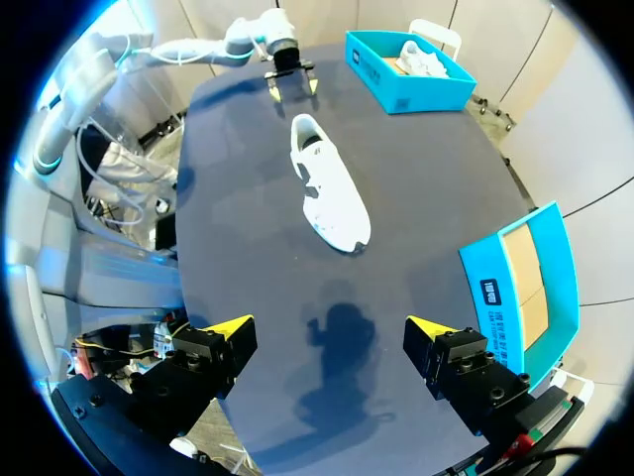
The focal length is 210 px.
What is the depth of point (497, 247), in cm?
27.4
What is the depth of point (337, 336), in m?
0.378
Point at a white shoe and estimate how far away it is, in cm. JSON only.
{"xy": [335, 212], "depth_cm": 36.1}
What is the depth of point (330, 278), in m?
0.404
